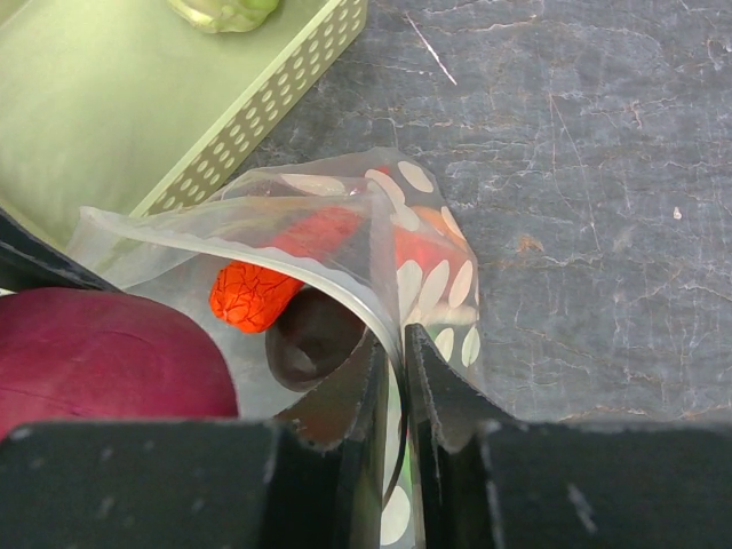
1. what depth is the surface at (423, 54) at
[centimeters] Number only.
37.5
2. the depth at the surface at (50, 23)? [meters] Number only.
0.367
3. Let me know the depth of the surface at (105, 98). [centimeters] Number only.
36.3
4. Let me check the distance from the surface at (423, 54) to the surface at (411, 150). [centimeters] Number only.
7.7
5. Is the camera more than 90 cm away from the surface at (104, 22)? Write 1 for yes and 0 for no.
0
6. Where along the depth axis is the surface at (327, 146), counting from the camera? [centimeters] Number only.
36.7
